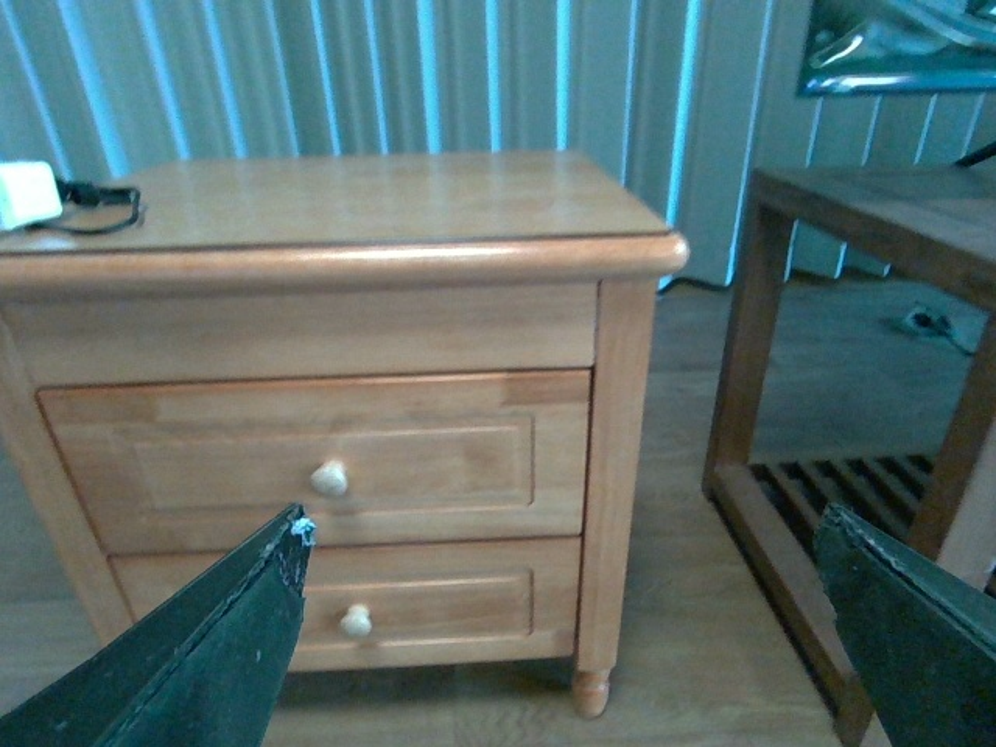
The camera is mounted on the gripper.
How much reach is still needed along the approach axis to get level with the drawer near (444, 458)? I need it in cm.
Something like 28.2 cm.
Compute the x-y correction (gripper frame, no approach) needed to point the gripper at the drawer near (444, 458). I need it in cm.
You'd move 4.9 cm left and 20.2 cm down.
